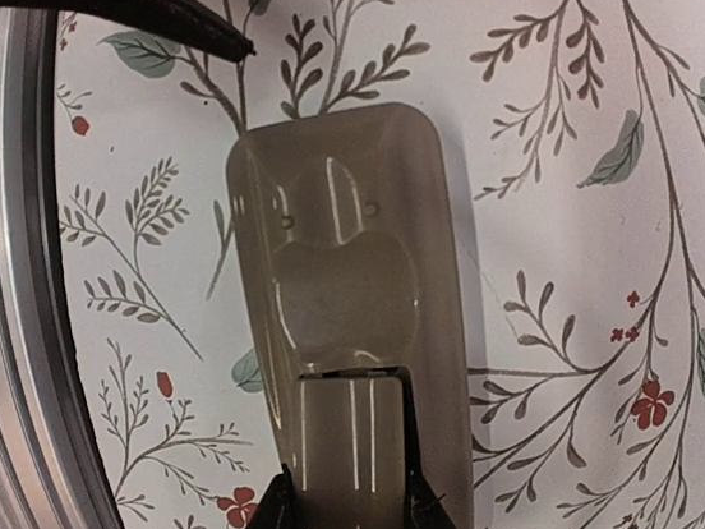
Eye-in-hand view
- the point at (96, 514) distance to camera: 145 millimeters
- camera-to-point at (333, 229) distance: 87 millimeters
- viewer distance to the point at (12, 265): 129 millimeters
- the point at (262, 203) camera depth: 90 millimeters
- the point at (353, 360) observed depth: 87 millimeters
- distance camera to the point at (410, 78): 102 millimeters
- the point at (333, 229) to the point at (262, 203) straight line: 16 millimeters
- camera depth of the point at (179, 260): 117 millimeters
